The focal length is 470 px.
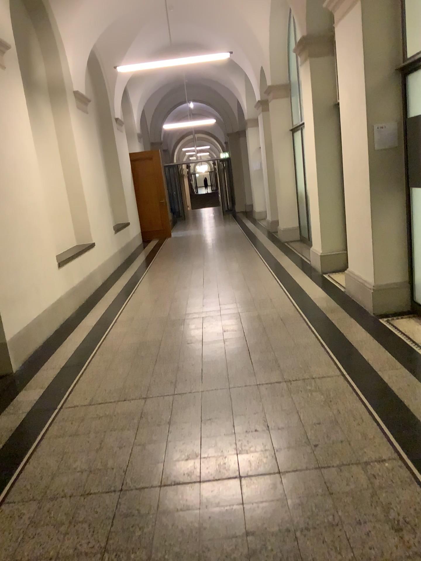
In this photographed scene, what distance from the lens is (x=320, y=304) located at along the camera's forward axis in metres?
4.95

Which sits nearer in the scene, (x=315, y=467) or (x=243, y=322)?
(x=315, y=467)

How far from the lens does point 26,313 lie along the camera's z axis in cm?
452

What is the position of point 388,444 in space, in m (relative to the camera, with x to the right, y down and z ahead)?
(0.93, 0.87, 2.45)

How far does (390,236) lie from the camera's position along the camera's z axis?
14.4 feet

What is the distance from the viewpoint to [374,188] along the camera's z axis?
4.27 meters

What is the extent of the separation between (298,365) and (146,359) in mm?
1329

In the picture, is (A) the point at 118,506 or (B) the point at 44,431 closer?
(A) the point at 118,506

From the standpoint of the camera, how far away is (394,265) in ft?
14.6

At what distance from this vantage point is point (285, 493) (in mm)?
2178

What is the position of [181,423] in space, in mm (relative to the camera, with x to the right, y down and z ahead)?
(-184, 902, 2924)

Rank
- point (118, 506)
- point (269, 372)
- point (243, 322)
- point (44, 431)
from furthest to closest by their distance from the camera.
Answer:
point (243, 322), point (269, 372), point (44, 431), point (118, 506)

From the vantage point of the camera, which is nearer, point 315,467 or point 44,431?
point 315,467

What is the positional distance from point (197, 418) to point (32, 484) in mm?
1004

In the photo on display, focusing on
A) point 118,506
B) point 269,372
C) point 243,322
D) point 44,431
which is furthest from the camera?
point 243,322

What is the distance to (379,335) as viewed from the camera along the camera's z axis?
397 cm

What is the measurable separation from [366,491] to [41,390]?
100.0 inches

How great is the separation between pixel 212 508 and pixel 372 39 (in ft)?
12.7

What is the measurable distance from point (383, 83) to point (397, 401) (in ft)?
9.11

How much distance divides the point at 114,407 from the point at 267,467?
1.28 m

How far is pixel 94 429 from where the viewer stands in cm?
296

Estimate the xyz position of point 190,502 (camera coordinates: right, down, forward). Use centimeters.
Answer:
(-10, 105, 220)

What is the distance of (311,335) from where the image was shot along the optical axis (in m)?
4.16
